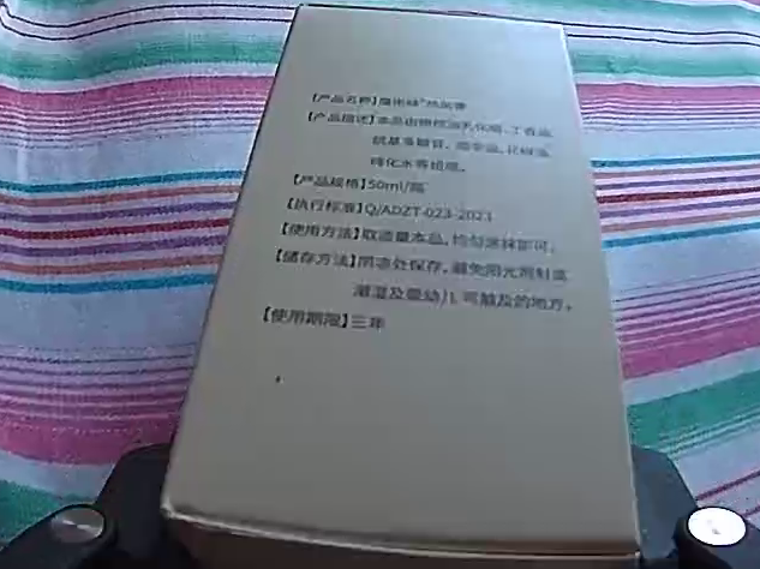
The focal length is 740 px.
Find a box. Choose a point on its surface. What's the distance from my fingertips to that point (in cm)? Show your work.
Where the fingertips would meet: pixel (391, 377), depth ≈ 13.1 cm
Box: pixel (399, 450), depth ≈ 7.6 cm
Forward = object depth − fingertip depth = 7.6 − 13.1 = -5.5 cm
Right of the fingertips ≈ 0.1 cm
Down from the fingertips ≈ -0.6 cm
Total distance = √(forward² + right² + down²) = √((-5.5)² + 0.1² + (-0.6)²) = 5.5 cm
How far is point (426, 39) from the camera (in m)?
0.122
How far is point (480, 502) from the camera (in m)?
0.072
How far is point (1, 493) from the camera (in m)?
0.108
